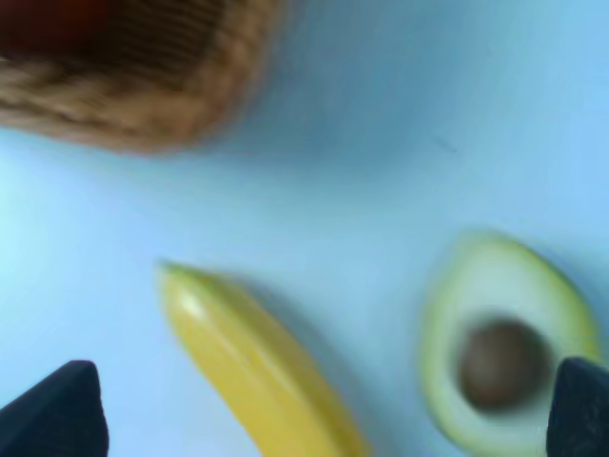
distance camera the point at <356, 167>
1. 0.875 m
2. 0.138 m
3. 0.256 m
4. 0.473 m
3. 0.256 m
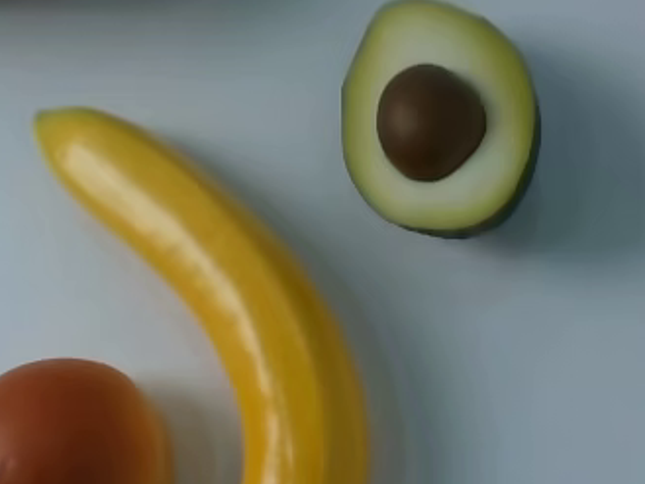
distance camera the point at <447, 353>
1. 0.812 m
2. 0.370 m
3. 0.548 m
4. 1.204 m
2. 0.370 m
